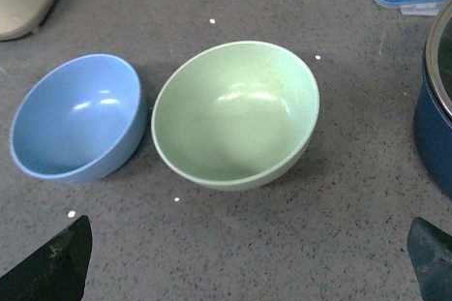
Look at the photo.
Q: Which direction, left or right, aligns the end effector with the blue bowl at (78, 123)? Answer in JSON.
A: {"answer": "left"}
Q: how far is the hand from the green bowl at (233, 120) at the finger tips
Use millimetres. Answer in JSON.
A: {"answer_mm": 254}
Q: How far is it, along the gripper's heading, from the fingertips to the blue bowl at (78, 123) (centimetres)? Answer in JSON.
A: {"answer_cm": 27.8}
